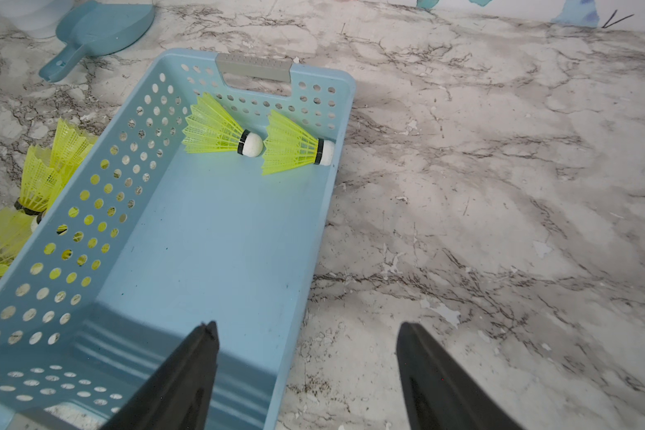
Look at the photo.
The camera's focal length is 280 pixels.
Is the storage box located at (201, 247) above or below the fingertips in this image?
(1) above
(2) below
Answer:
(1) above
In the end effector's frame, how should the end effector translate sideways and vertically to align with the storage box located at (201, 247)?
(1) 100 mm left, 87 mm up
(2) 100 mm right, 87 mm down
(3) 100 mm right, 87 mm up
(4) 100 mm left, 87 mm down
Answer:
(4) 100 mm left, 87 mm down
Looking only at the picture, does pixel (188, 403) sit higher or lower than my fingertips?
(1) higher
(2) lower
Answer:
(2) lower
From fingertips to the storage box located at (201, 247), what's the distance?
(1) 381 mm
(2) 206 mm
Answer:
(2) 206 mm
